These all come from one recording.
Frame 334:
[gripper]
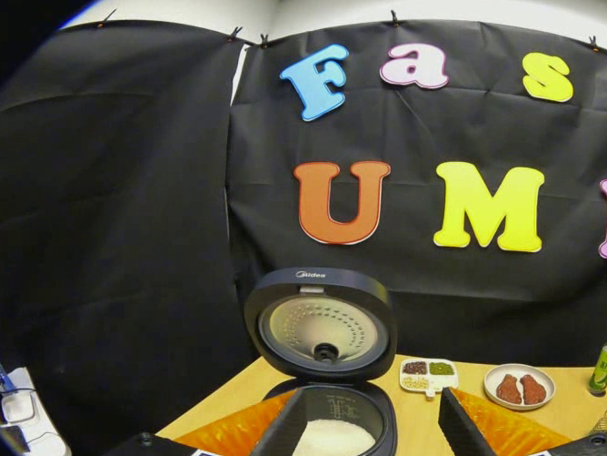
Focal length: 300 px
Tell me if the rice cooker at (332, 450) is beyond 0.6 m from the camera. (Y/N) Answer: N
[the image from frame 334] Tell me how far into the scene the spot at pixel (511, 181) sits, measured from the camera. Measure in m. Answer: 0.674 m
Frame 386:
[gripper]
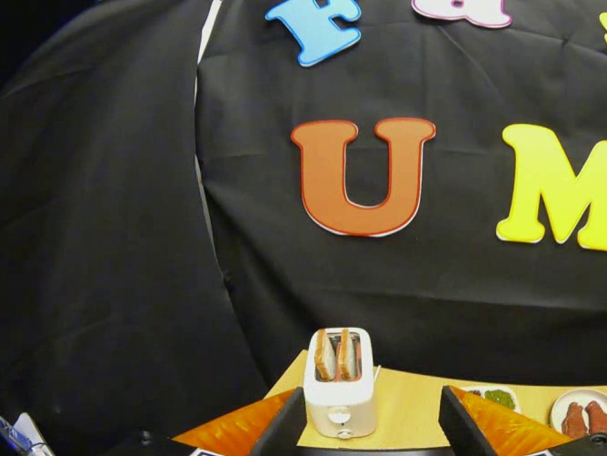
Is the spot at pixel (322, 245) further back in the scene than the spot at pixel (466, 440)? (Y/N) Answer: Y
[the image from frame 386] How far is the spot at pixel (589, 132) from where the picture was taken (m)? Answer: 0.352 m
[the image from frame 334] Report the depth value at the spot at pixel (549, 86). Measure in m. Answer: 0.575 m
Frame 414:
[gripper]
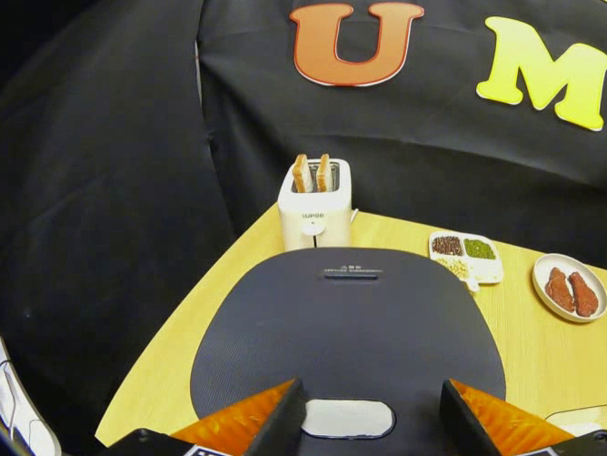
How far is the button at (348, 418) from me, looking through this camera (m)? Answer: 0.120 m
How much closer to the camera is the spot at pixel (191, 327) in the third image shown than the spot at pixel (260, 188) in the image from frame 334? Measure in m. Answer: 0.573 m
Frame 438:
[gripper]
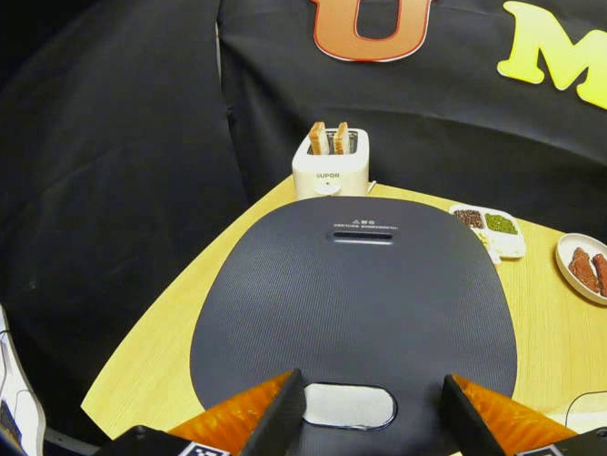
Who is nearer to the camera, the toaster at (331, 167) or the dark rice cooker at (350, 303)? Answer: the dark rice cooker
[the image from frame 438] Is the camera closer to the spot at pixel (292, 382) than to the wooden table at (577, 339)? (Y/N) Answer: Y
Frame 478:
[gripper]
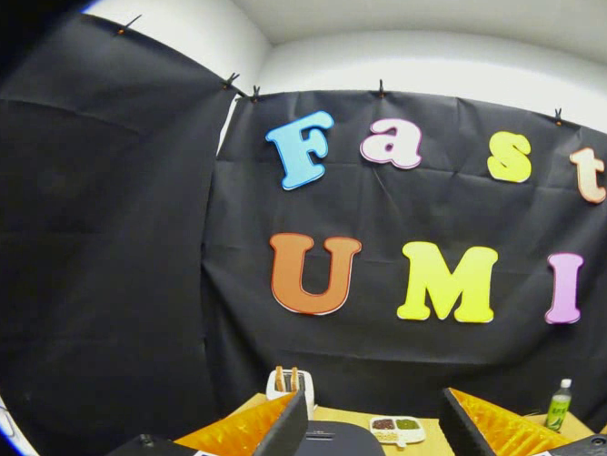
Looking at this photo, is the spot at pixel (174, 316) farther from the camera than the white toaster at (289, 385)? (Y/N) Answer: Y
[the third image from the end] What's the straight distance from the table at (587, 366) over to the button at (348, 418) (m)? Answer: 0.441 m
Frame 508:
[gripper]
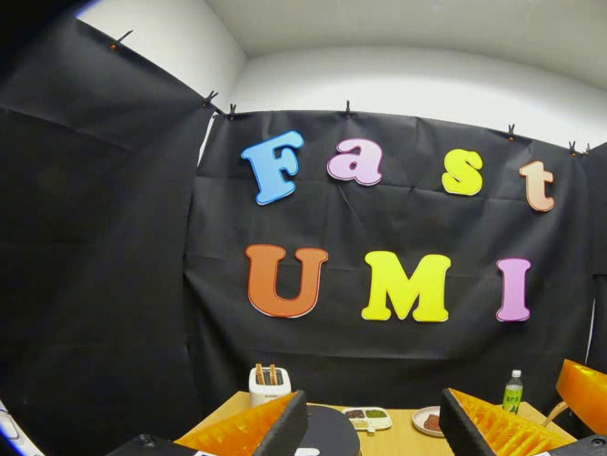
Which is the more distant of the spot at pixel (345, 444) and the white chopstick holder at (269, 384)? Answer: the white chopstick holder at (269, 384)
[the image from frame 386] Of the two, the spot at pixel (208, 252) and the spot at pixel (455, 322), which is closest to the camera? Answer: the spot at pixel (455, 322)
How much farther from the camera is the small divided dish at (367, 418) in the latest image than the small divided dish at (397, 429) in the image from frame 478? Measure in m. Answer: 0.118 m
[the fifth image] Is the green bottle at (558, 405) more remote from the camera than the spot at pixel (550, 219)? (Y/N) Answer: N
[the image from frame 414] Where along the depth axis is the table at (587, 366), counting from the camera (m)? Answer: 0.231 m
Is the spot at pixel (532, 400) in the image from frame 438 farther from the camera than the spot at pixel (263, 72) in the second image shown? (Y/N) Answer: N
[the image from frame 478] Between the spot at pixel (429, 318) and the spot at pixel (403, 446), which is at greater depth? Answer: the spot at pixel (429, 318)
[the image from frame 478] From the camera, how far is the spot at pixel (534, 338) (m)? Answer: 0.664 m
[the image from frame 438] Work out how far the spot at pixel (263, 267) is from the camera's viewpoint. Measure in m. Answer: 0.205 m
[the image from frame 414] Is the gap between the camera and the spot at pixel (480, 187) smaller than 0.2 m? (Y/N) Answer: N
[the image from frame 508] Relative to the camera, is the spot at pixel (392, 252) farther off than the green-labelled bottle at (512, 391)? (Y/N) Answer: Y
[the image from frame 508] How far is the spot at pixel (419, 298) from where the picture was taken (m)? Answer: 0.966 m
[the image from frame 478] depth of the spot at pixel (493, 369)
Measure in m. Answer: 0.689 m
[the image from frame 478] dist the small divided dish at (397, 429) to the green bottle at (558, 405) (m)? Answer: 0.451 m
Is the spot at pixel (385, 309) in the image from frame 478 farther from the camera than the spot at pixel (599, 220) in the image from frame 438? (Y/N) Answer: Y
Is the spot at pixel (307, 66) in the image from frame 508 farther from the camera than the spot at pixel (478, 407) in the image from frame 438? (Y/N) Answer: Y
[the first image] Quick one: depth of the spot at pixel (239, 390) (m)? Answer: 0.584 m
